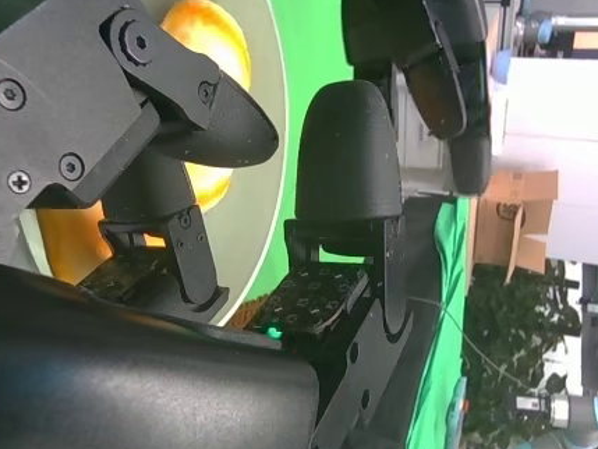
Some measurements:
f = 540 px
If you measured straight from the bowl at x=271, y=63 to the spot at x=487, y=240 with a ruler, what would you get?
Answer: 2.2 metres
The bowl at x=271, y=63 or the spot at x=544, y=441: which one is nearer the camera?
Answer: the bowl at x=271, y=63
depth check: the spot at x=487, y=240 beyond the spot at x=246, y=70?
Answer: yes
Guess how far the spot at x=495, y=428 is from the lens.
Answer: 4.0 metres
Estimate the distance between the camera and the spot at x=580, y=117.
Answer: 2.1 metres
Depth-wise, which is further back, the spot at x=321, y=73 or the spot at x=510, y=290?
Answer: the spot at x=510, y=290
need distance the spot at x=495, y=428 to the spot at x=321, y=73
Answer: 4.1 metres
